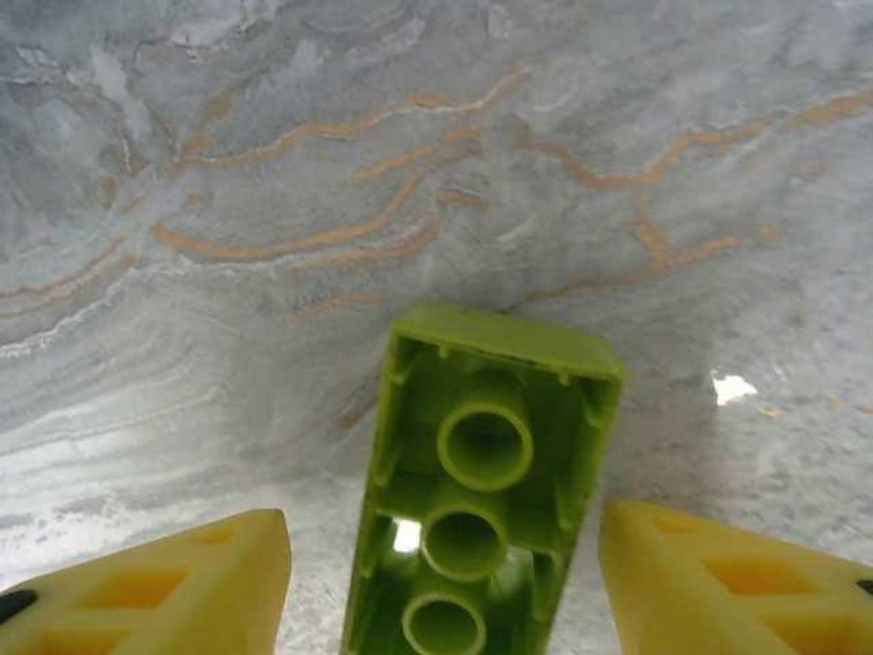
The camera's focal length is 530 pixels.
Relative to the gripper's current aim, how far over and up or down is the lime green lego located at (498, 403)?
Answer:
Right 0.7 centimeters, then up 3.1 centimeters.
